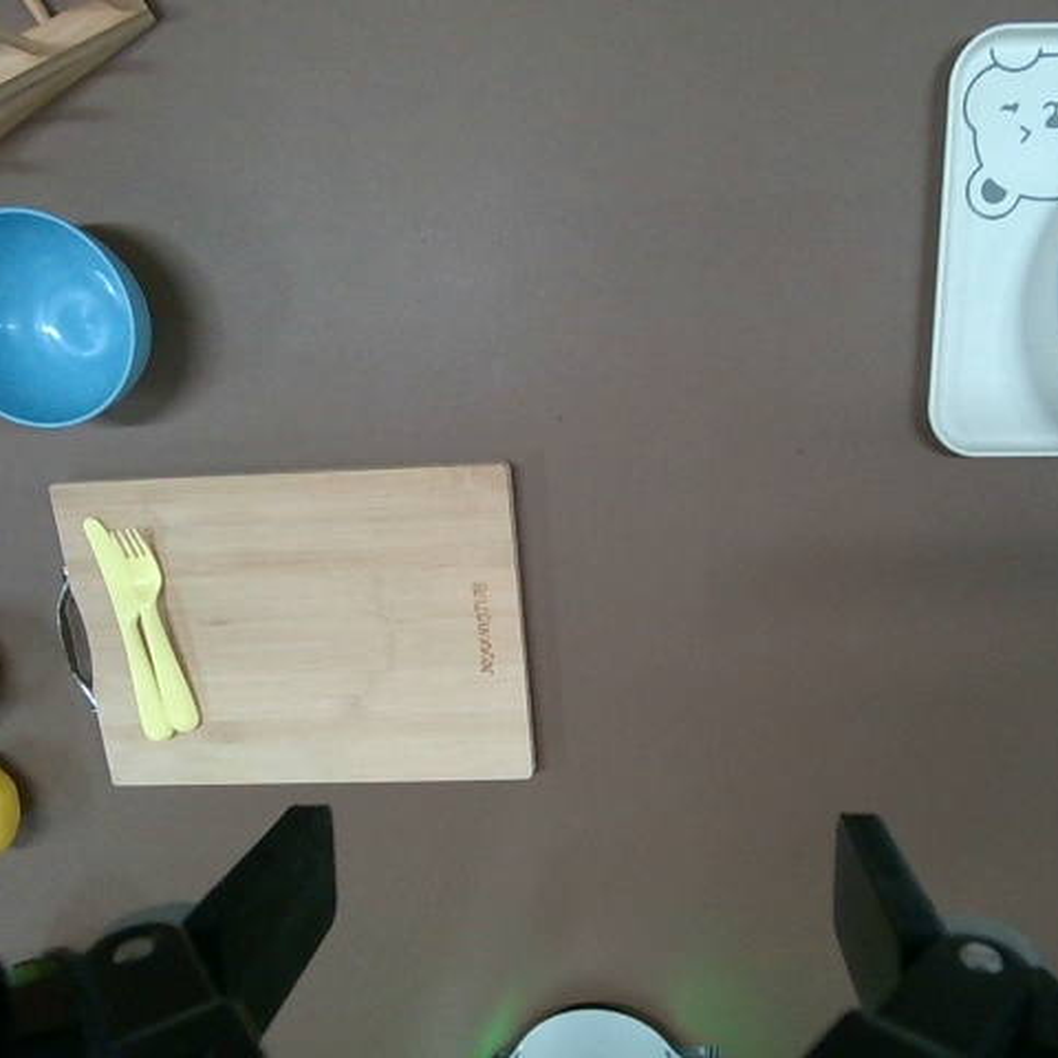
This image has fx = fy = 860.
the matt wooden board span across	12.7 inches
